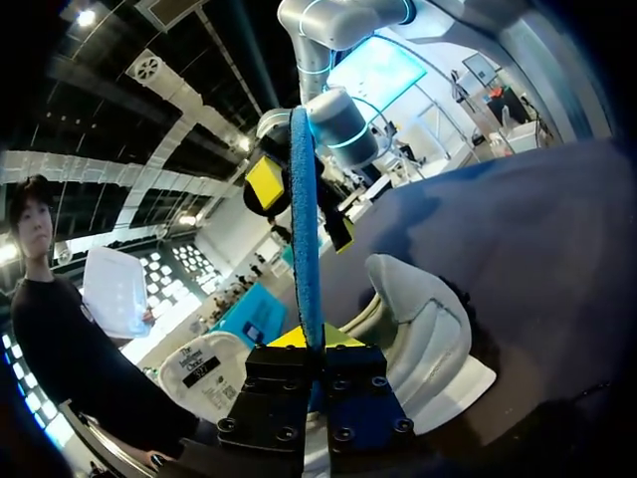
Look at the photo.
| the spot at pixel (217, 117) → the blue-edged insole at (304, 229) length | 691 cm |
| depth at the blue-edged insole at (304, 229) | 8 cm |
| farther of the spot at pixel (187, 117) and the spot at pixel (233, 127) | The spot at pixel (233, 127) |
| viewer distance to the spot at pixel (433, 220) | 36 cm |
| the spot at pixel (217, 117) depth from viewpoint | 500 cm |
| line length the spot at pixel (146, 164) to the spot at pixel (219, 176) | 333 cm |
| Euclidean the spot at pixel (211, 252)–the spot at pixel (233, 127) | 487 cm |
